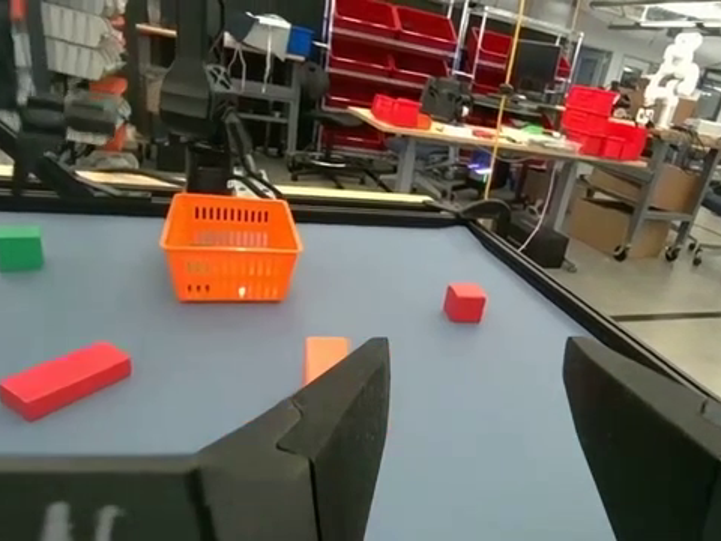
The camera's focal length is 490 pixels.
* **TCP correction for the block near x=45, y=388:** Left 235 millimetres, then down 106 millimetres.
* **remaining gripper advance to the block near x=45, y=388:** 141 millimetres.
